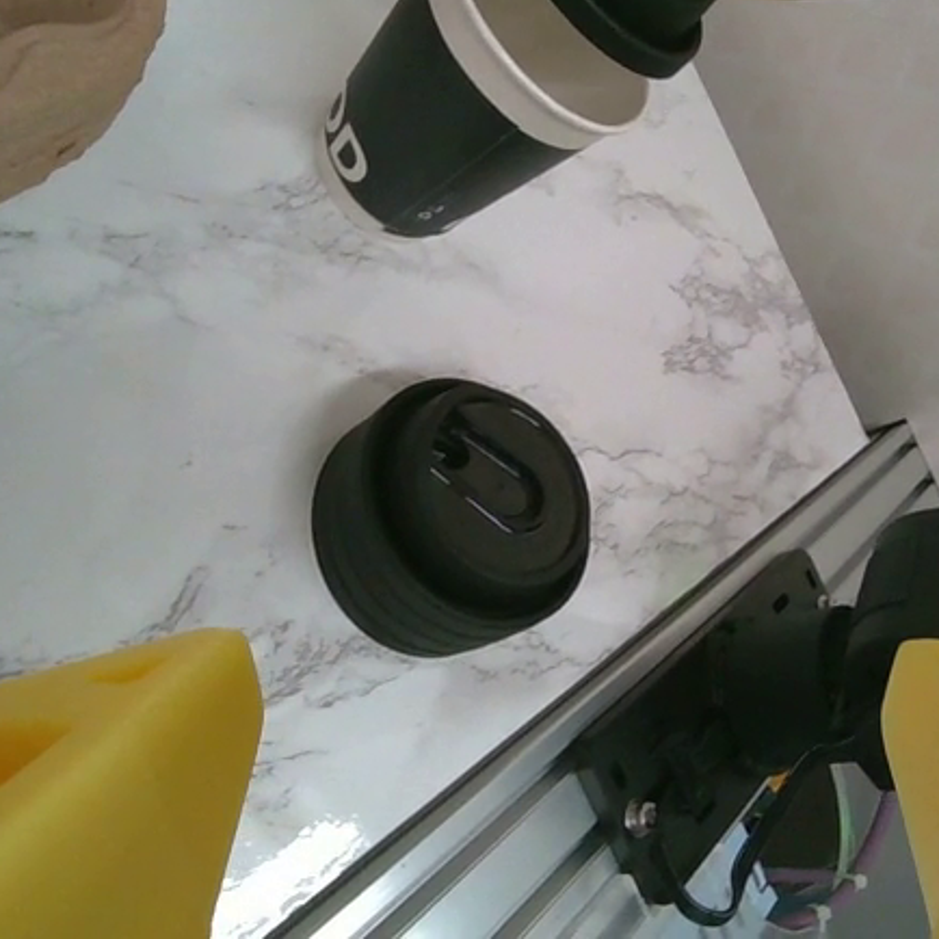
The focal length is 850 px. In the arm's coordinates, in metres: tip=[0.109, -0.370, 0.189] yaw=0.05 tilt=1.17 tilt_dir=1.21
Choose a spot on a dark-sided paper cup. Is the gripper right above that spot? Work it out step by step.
Dark-sided paper cup: at (474, 89)
Where the gripper would land: (89, 778)
Gap right in the picture ≈ 0.032 m
Gap up in the picture ≈ 0.192 m
Picture right, in the arm's axes = (cos(yaw), sin(yaw)) = (cos(0.05), sin(0.05)) = (0.999, 0.050)
Picture up, in the arm's axes = (-sin(yaw), cos(yaw)) = (-0.050, 0.999)
Move = gap right · picture right + gap up · picture up = 0.032 · (0.999, 0.050) + 0.192 · (-0.050, 0.999) = (0.022, 0.193) m
Goal = tip + move = (0.109, -0.370) + (0.022, 0.193) = (0.131, -0.177) m
Length of the move = √(0.022² + 0.193²) = 0.194 m
Lined up (within 0.02 m)? 0.194 ≥ 0.02, so no
